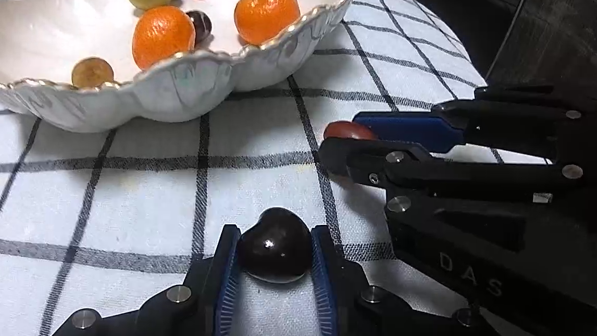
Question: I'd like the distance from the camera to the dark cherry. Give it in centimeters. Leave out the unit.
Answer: 10.7

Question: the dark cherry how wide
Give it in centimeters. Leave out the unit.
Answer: 2.6

